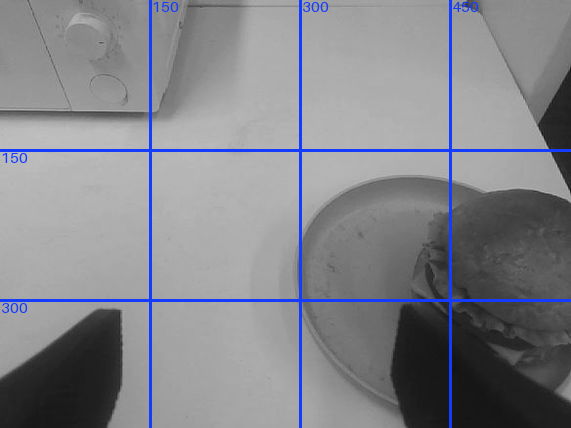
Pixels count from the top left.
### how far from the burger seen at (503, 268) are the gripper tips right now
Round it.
about 0.24 m

